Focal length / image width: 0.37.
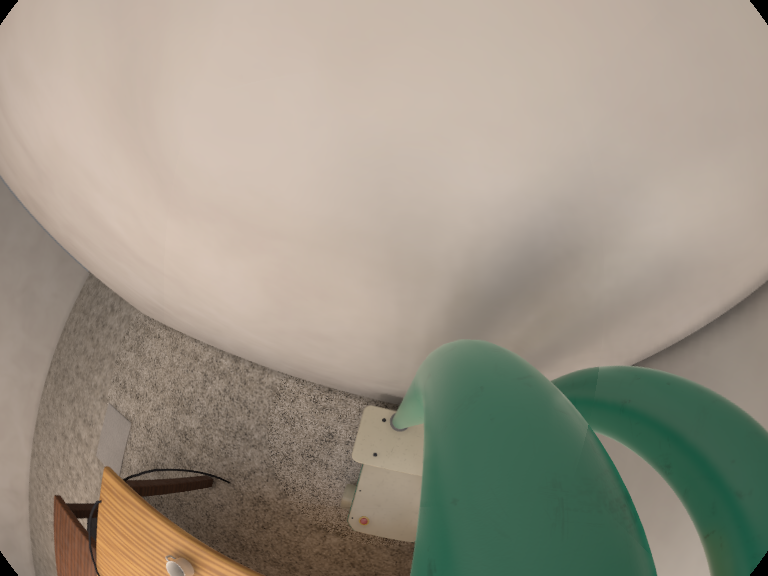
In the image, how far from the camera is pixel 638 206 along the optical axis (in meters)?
0.143

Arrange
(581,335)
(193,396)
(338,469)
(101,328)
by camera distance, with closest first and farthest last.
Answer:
(581,335), (338,469), (193,396), (101,328)

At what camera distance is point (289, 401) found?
1424 millimetres

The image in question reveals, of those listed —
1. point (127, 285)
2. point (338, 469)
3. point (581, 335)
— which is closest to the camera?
point (581, 335)

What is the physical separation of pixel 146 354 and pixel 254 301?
6.085 feet

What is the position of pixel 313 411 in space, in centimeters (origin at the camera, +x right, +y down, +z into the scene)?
(-38.6, 67.5, 140.1)

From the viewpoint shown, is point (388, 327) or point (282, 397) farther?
point (282, 397)

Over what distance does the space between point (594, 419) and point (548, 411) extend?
0.166 meters

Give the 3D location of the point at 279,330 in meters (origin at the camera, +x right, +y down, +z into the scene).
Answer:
(-0.262, 0.106, 0.665)

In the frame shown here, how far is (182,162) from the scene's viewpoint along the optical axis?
21.9 cm

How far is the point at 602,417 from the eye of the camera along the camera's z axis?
0.146 m

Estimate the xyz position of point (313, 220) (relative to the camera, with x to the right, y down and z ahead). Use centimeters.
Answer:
(-6.9, -6.6, 26.4)

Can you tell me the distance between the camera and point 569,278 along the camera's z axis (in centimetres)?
23.8

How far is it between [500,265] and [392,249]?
10.7 cm

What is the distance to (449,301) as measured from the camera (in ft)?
1.104

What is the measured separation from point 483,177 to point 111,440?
2591 millimetres

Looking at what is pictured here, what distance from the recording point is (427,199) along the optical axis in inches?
8.22

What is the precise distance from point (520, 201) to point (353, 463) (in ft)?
4.858

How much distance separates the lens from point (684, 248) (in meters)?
0.148

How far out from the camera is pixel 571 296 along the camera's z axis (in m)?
0.262

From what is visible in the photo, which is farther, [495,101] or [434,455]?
[495,101]

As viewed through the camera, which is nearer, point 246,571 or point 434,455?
point 434,455

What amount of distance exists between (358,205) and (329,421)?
1415 millimetres
